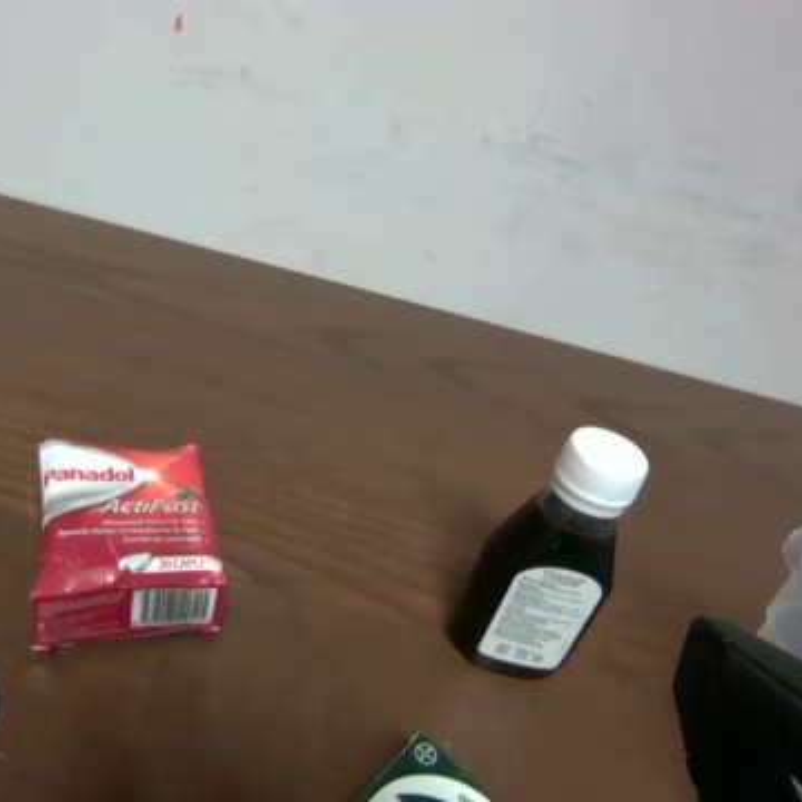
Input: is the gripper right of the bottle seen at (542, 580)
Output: no
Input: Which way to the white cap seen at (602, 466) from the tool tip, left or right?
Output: right
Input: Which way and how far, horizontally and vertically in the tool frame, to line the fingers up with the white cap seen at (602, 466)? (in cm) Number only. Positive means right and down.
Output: [10, 6]
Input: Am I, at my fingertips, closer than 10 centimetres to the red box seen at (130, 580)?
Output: no
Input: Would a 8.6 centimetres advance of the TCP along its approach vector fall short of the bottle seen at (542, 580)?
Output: yes
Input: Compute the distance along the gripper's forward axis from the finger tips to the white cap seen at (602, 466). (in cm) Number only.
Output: 15
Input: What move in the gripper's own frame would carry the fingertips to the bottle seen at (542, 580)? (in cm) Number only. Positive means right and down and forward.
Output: [9, 11, 15]
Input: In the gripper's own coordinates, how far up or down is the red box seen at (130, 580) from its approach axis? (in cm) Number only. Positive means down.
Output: 10
